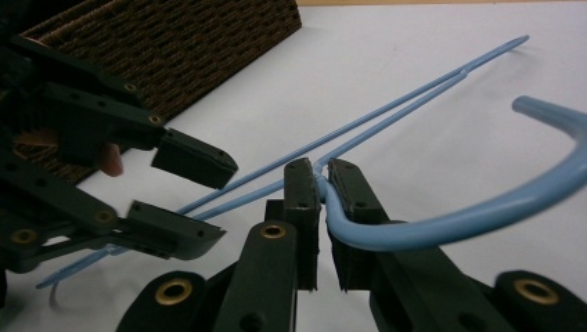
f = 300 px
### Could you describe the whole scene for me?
A light blue hanger stretches across a white surface, its curved hook pointing to the right. Dark gripper jaws close around it near the base of the hook, and another dark gripper reaches in from the left. A brown woven basket sits in the upper left corner.

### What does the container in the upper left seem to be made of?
It seems to be made of a brown woven material, like wicker.

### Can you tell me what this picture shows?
A dark gripper is holding a light blue clothes hanger near its hook above a white surface, with a woven basket behind.

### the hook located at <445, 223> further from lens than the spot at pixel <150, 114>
No.

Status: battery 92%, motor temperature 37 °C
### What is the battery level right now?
It's at 92%.

